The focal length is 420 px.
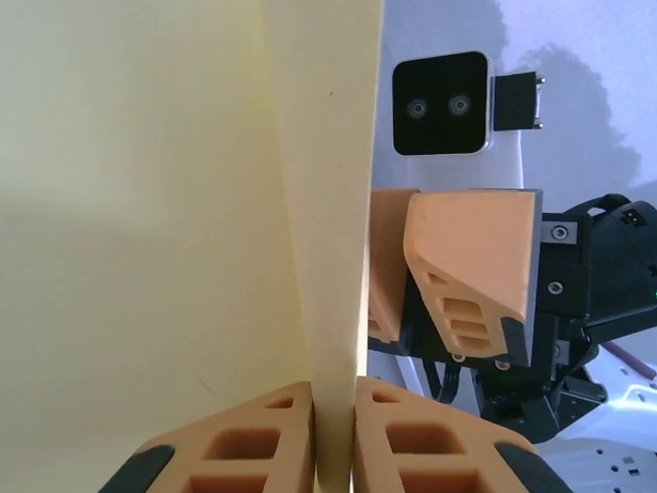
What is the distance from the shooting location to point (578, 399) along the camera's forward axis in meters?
0.26

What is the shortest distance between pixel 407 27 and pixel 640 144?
0.46 metres

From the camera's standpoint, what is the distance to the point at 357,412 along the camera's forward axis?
0.249ft

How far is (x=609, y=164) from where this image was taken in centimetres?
74.3

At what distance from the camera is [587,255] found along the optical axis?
0.530 feet

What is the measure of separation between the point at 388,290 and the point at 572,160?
750 mm

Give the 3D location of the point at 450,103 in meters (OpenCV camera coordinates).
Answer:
(0.052, -0.061, 0.178)

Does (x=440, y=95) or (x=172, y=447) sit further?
(x=440, y=95)

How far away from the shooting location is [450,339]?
13.3 cm

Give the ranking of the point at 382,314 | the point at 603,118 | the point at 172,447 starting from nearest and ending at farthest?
the point at 172,447
the point at 382,314
the point at 603,118

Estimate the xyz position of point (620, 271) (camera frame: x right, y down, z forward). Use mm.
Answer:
(145, 12, 209)

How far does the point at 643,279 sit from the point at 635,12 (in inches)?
27.35

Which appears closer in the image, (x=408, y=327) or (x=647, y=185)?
(x=408, y=327)

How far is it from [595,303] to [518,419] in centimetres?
8.4

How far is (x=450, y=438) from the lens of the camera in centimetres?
7.0

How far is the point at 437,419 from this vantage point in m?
0.07

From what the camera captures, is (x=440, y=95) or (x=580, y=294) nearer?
(x=580, y=294)

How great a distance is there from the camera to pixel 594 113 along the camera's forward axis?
726 millimetres

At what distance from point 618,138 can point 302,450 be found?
0.87 meters

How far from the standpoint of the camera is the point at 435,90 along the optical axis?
0.18m

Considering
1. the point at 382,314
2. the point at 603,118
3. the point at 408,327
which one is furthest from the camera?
the point at 603,118

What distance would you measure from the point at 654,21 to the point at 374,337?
0.82 meters

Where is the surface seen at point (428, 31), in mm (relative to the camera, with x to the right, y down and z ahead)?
(180, -386, 748)
